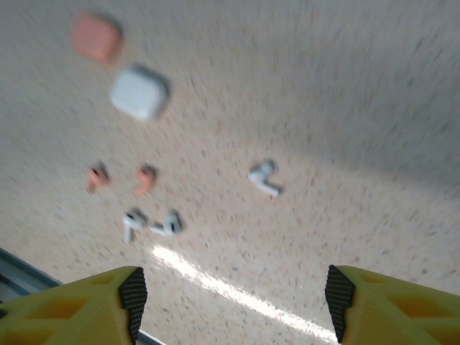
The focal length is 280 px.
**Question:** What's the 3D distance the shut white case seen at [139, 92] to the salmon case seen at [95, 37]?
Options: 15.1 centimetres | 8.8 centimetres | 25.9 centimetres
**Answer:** 8.8 centimetres

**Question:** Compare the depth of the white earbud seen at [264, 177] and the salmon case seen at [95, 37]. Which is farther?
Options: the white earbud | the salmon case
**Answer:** the salmon case

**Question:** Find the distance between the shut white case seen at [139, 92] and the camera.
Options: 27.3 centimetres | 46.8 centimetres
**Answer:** 27.3 centimetres

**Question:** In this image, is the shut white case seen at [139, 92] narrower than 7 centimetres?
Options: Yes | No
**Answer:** Yes

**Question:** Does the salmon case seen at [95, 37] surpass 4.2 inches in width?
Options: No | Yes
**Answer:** No

